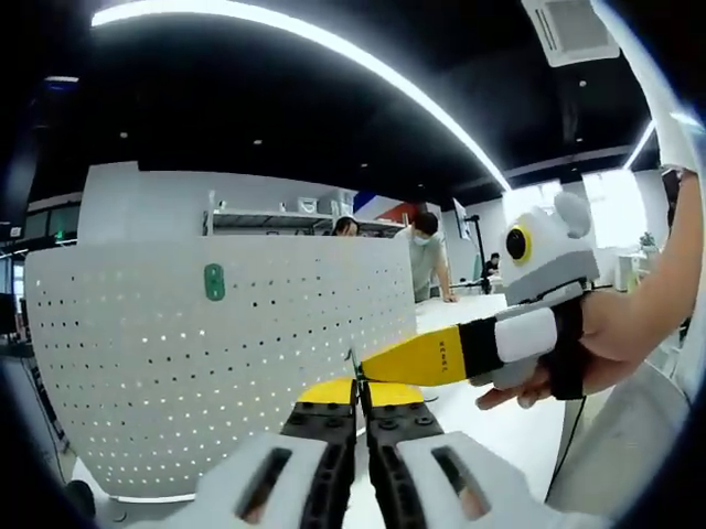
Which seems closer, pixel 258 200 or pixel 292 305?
pixel 292 305

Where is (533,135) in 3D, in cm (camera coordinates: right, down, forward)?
(290.8, -219.1, 250.6)

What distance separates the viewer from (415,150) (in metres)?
3.046

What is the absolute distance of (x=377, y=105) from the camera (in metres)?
2.064

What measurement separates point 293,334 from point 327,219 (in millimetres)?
2616

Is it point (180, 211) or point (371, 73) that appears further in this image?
point (180, 211)

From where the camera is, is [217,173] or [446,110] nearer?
[446,110]

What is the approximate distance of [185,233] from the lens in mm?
2102

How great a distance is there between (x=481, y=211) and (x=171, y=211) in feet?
20.403

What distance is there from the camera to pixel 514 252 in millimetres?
140

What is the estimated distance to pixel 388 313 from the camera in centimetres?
44.8

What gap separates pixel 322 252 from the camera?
0.358 meters

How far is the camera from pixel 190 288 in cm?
22.2

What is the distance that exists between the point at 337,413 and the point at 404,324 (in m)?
0.425

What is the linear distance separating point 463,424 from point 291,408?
312mm

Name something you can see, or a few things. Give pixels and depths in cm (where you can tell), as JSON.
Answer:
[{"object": "small green mounting plate", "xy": [214, 282], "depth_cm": 24.4}, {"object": "thin green wire", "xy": [354, 364]}, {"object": "pegboard", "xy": [221, 364], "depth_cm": 23.5}]

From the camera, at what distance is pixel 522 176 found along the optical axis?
401.6 centimetres

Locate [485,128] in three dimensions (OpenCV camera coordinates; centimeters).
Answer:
(186.2, -201.0, 251.5)
